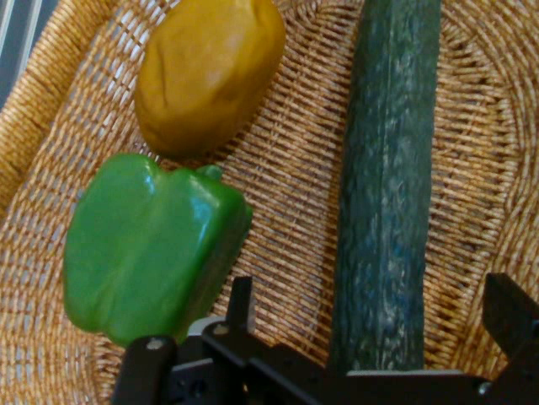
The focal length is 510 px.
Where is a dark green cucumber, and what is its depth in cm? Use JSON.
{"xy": [376, 335], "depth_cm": 18.0}
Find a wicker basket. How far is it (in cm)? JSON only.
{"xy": [66, 117], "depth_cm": 25.0}
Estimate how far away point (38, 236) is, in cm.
25.3
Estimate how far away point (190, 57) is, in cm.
22.9
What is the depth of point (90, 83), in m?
0.256
